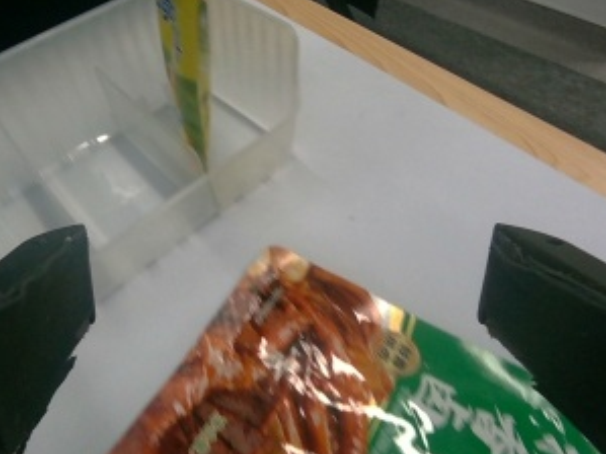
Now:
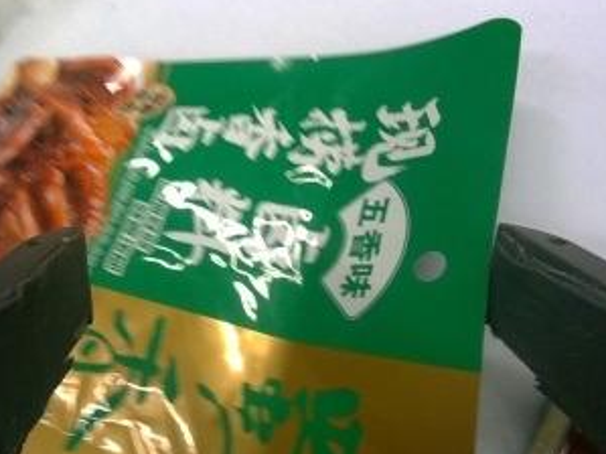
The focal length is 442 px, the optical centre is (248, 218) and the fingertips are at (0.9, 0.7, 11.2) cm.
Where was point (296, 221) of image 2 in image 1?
out of view
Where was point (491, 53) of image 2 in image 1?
out of view
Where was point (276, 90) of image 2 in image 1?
[514, 398]
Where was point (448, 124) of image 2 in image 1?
out of view
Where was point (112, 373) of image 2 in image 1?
out of view
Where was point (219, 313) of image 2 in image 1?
out of view
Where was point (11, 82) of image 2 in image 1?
[263, 263]
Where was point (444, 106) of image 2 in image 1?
out of view
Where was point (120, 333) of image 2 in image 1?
out of view
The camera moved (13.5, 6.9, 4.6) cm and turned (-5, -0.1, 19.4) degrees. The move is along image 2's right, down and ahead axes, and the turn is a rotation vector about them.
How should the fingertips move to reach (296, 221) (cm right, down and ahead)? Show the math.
In image 1: out of view, so can't triangulate
Depth by eye ~ 13.6 cm
Right of the camera = (x - centre x) * depth / focal length = (296 - 248) * 13.6 / 442 = 1.5 cm
Down from the camera = (y - centre y) * depth / focal length = (221 - 218) * 13.6 / 442 = 0.1 cm
Offset = (right, down, depth) - fingertips = (1.5, 0.1, 13.6) - (0.9, 0.7, 11.2) = (0.6, -0.6, 2.4) cm
Is that point where the fingertips would close? no
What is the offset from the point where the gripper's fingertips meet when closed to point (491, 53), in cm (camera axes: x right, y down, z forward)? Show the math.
In image 1: out of view, so can't triangulate
Depth by eye ~ 12.9 cm
Right of the camera = (x - centre x) * depth / focal length = (491 - 248) * 12.9 / 442 = 7.1 cm
Down from the camera = (y - centre y) * depth / focal length = (53 - 218) * 12.9 / 442 = -4.8 cm
Offset = (right, down, depth) - fingertips = (7.1, -4.8, 12.9) - (0.9, 0.7, 11.2) = (6.2, -5.5, 1.7) cm
Is that point where the fingertips would close? no
